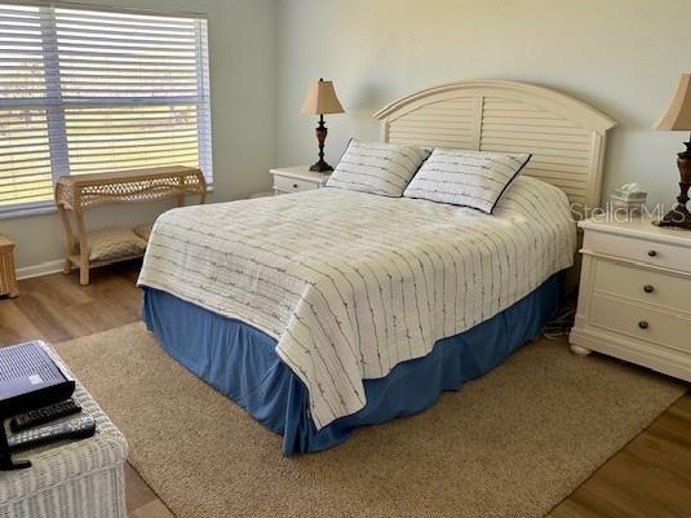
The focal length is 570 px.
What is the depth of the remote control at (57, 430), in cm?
143.2
